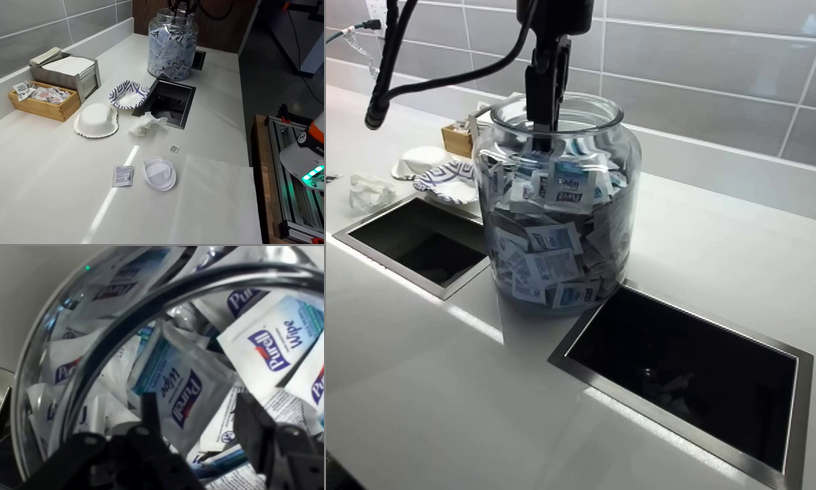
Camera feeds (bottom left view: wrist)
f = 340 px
* **measured depth of point (68, 326):** 19.7 centimetres
* **sensor-to-point (205, 324) distance:** 19.6 centimetres
* **Euclidean distance the white sachet @ (192, 388) to point (117, 423):** 4.9 centimetres
* **camera-to-point (109, 448) distance:** 12.1 centimetres
* **camera range to the white sachet @ (192, 388):** 17.6 centimetres
